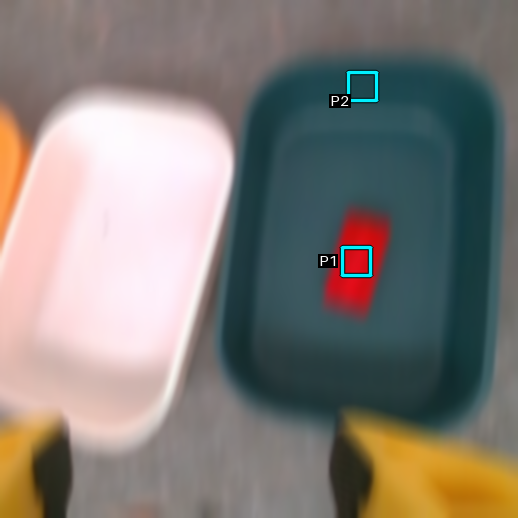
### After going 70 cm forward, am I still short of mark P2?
No.

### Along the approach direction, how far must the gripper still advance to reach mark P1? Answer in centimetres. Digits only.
24.1

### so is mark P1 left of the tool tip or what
No.

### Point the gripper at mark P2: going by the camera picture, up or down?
up

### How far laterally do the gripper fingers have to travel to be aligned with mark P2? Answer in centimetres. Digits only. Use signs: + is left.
-11.8

